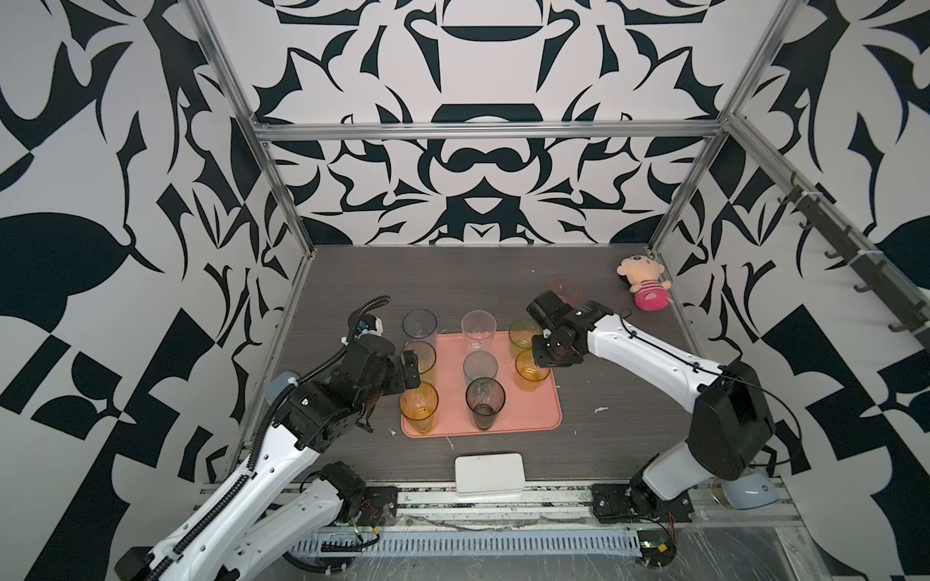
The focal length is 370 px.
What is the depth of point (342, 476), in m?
0.669
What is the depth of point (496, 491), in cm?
74.4
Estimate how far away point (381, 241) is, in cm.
128.4
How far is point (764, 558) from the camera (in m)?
0.706
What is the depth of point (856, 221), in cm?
64.3
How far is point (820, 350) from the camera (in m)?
0.696
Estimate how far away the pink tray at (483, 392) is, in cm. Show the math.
Actual size ~ 20.9 cm
Edge pixels: (483, 346), (483, 437)
Apparent size = 437 - 346 = 91 px
Distance = focal length * actual size / apparent size = 370 * 20.9 / 91 = 85.0 cm
